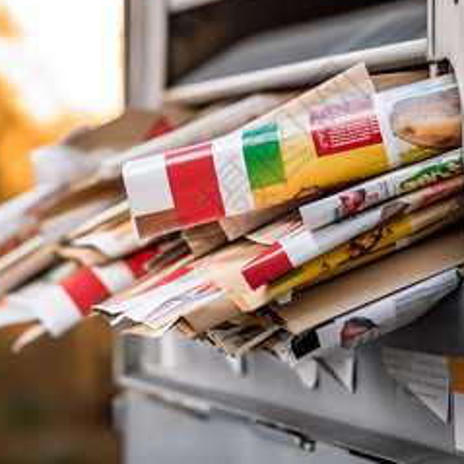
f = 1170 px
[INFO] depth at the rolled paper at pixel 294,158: 72 centimeters
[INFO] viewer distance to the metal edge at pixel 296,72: 88 centimeters
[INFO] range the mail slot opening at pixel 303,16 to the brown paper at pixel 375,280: 32 centimeters
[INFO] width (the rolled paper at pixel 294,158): 5 centimeters
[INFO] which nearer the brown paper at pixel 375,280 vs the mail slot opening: the brown paper
